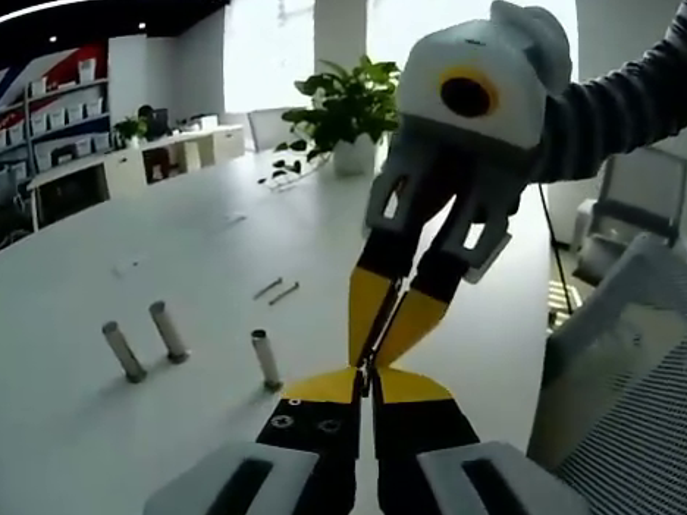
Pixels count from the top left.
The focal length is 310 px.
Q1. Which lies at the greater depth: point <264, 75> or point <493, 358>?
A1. point <264, 75>

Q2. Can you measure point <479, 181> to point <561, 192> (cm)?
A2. 239

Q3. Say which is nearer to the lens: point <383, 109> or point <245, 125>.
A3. point <383, 109>

